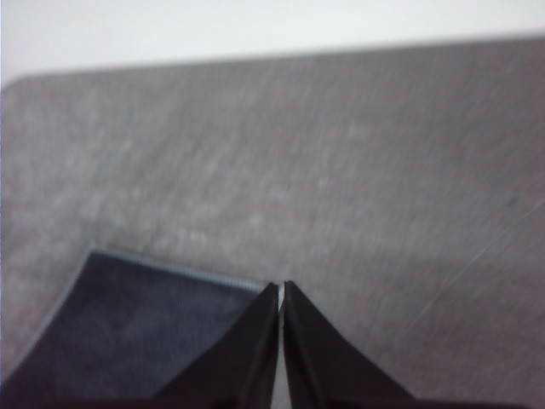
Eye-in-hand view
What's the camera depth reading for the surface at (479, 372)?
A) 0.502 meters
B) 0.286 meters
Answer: B)
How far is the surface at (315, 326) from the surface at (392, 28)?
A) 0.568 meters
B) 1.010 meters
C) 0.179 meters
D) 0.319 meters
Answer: A)
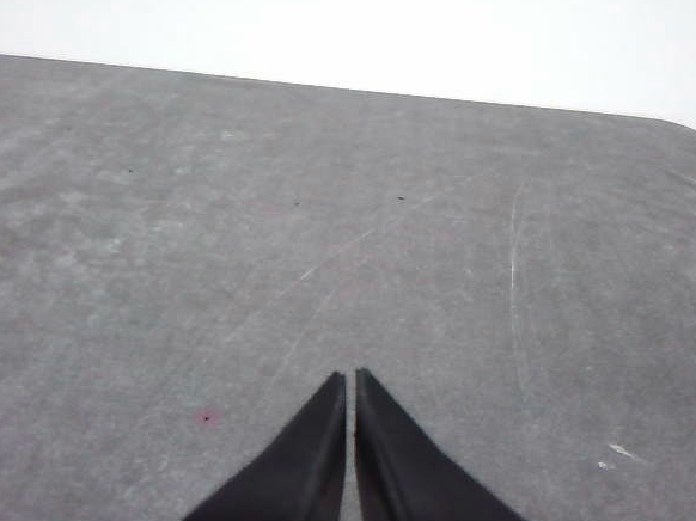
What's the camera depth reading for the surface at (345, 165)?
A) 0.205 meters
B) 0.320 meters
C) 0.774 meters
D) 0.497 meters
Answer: D)
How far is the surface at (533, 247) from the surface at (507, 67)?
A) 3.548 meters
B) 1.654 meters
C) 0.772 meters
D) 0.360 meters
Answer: D)
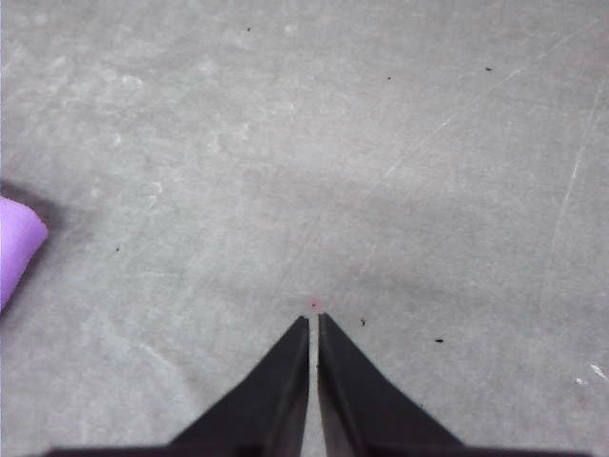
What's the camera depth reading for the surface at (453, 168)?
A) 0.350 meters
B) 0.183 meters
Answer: A)
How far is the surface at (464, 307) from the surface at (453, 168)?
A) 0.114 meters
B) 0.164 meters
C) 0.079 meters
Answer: A)
